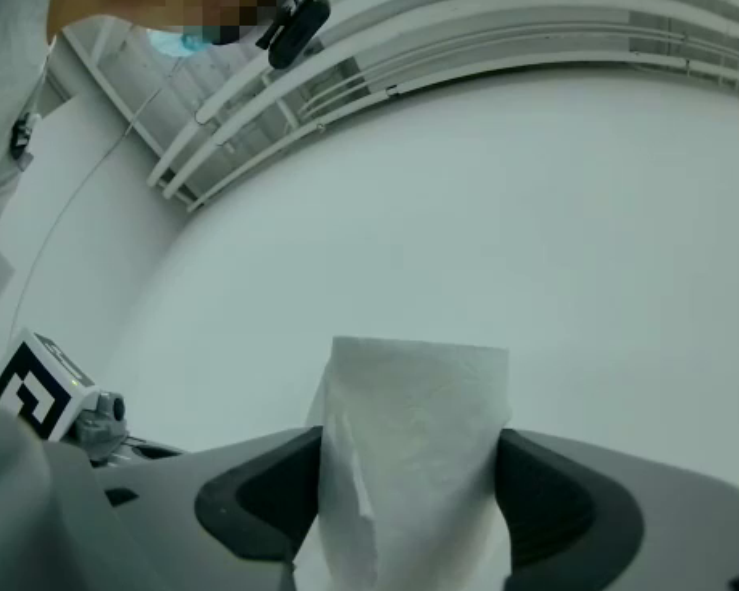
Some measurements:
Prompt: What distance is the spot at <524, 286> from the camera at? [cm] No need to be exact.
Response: 23 cm

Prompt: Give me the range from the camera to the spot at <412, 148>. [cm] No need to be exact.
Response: 59 cm

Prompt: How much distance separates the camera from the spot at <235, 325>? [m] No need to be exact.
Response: 0.47 m

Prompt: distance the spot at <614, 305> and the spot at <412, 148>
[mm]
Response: 595 mm

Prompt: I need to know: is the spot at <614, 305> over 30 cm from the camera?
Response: No

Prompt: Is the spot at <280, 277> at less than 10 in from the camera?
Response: No

